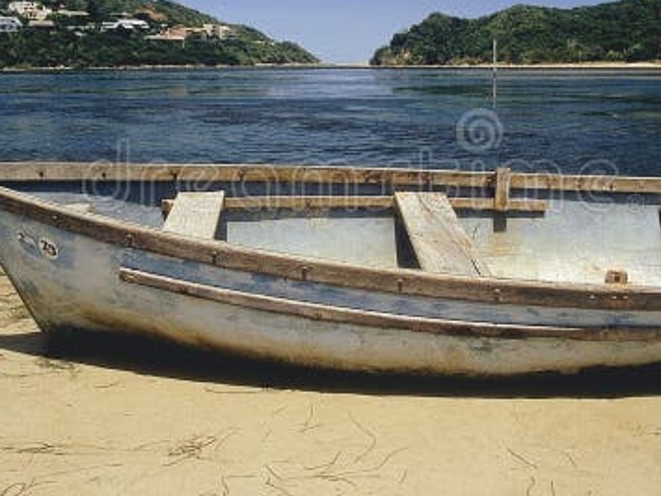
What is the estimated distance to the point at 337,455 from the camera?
4624mm

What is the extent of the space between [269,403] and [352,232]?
2882mm

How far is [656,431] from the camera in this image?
496 cm

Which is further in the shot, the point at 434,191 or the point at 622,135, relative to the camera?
the point at 622,135

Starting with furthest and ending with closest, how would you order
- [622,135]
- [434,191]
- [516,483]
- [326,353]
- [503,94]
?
[503,94], [622,135], [434,191], [326,353], [516,483]

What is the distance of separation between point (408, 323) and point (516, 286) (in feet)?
2.68

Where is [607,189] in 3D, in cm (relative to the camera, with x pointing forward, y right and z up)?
(818, 340, 73)

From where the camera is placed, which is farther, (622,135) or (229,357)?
(622,135)

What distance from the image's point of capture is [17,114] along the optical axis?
40.3m

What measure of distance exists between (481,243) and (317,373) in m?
3.20

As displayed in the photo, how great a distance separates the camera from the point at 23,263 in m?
5.46

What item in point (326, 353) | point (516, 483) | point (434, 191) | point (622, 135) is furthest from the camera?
point (622, 135)

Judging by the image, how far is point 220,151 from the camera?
79.9ft

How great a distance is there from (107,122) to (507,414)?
34.8m

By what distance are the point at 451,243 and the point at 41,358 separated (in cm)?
369

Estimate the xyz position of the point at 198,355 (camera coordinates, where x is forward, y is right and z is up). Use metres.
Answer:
(5.63, -1.03, -0.82)

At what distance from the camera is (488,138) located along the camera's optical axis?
93.4ft

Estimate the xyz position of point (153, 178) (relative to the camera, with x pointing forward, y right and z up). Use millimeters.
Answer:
(8125, -2069, 851)

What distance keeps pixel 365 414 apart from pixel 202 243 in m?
1.71

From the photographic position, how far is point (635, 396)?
5.45 meters

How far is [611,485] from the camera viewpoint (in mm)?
4345

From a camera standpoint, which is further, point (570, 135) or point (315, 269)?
point (570, 135)

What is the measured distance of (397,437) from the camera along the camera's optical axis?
15.9 ft
